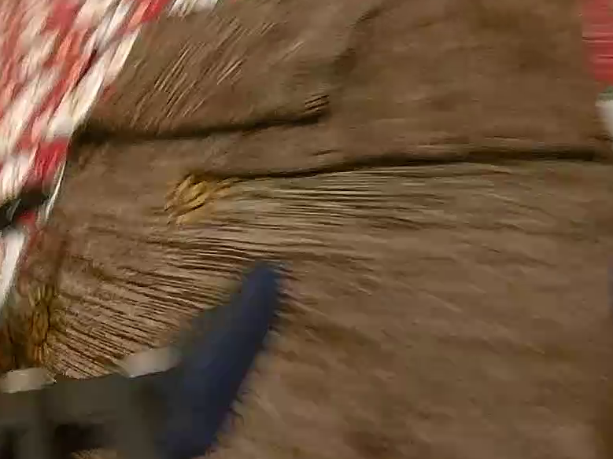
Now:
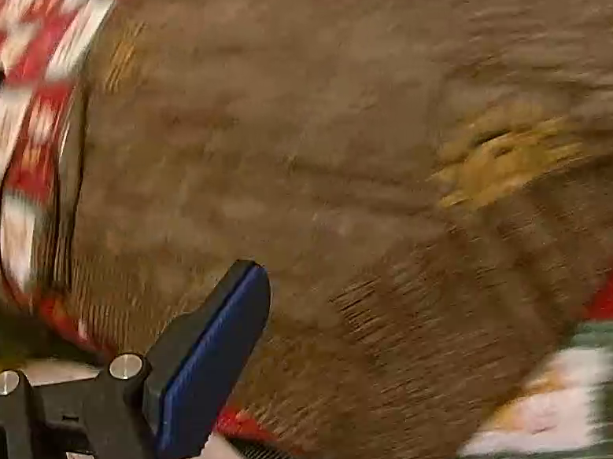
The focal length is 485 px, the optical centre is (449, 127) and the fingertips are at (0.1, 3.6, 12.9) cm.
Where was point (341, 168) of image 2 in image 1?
out of view
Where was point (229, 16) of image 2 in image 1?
[127, 318]
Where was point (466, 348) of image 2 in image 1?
out of view
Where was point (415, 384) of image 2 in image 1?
out of view
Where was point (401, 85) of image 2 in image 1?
[309, 456]
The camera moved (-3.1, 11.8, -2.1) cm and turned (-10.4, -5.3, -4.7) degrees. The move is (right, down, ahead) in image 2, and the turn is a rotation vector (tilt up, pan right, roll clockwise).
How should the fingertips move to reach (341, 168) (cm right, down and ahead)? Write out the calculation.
In image 1: out of view, so can't triangulate
Depth by eye ≈ 19.4 cm
Right of the camera = (x - centre x) · depth / focal length = (341 - 449) · 19.4 / 485 = -4.3 cm
Down from the camera = (y - centre y) · depth / focal length = (168 - 127) · 19.4 / 485 = 1.6 cm
From the fingertips = (right, down, depth) - fingertips = (-4.3, 1.6, 19.4) - (0.1, 3.6, 12.9) = (-4.4, -2.0, 6.5) cm
Would closing now pinch that exact spot? no
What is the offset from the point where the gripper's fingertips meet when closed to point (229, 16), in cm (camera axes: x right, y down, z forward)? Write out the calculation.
In image 1: (127, 318)
Lens distortion: too large to triangulate
Depth by eye ≈ 26.6 cm
Right of the camera ≈ -13.3 cm
Down from the camera ≈ -6.7 cm
From the fingertips = (right, down, depth) - fingertips = (-13.3, -6.7, 26.6) - (0.1, 3.6, 12.9) = (-13.4, -10.3, 13.7) cm
Would closing now pinch that exact spot? no
